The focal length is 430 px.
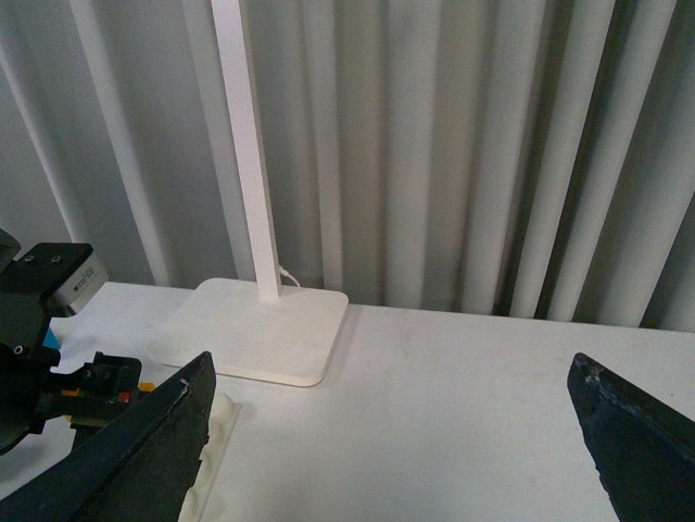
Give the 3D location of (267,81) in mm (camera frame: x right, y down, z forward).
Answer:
(-96, -223, 518)

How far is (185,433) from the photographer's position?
0.275 ft

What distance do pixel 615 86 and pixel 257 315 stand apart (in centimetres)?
45.9

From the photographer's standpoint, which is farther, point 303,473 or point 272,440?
point 272,440

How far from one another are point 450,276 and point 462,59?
0.925 ft

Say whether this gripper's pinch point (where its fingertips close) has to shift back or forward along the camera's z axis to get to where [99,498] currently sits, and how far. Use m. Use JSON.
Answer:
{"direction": "back", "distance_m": 0.040}

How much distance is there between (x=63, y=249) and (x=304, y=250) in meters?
0.386

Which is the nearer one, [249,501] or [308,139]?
[249,501]

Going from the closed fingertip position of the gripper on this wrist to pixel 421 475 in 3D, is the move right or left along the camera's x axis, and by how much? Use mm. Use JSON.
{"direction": "right", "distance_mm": 55}

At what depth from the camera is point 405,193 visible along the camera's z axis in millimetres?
534

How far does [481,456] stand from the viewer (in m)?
0.377

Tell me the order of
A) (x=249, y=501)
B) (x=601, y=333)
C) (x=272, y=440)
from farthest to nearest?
(x=601, y=333) → (x=272, y=440) → (x=249, y=501)

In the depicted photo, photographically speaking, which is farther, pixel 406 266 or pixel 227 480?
pixel 406 266

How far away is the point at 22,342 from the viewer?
218 millimetres

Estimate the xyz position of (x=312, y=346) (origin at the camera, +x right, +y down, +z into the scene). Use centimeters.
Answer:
(-4.0, 8.9, 48.1)

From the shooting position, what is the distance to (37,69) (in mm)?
549

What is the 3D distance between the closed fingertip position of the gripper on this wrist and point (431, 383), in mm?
375

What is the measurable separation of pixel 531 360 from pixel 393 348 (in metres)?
0.154

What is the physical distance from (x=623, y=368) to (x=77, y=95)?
74.3cm

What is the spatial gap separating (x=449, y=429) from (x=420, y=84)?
0.359m

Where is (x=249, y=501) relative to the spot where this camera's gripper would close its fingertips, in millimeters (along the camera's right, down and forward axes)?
(-87, 166, 243)

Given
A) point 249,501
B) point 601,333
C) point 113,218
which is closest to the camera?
point 249,501

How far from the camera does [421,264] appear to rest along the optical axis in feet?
1.884

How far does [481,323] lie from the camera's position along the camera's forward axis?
0.541m

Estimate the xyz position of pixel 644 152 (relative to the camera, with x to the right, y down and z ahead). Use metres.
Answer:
(0.320, -0.123, 0.463)

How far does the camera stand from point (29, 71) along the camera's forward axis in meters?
0.544

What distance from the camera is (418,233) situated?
0.552m
